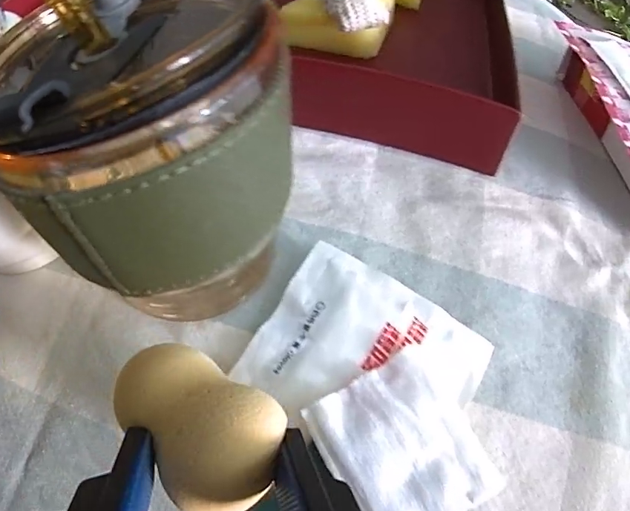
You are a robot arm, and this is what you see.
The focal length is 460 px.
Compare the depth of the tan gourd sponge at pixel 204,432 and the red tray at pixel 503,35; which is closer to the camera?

the tan gourd sponge

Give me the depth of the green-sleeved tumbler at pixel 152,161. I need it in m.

0.084 metres

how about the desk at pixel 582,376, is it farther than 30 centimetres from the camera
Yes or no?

no

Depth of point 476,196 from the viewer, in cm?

20.1 centimetres

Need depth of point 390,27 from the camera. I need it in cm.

27.1 centimetres

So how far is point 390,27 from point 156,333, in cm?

23.8 centimetres

